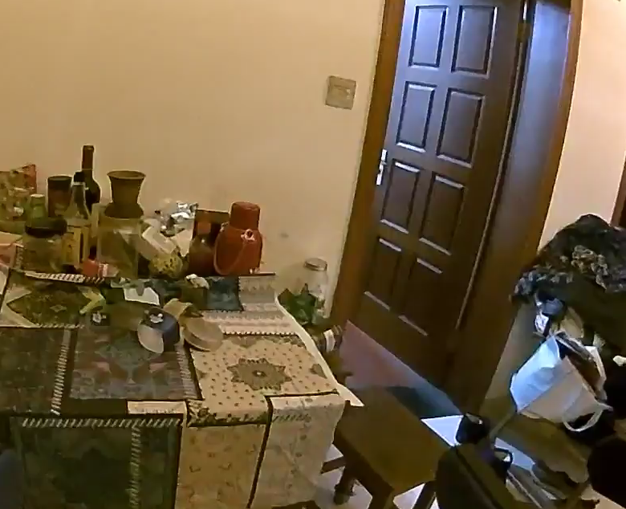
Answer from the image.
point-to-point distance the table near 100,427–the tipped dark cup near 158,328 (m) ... 0.210
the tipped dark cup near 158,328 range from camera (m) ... 0.764
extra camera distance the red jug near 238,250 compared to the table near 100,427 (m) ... 0.434
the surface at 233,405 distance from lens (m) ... 0.677
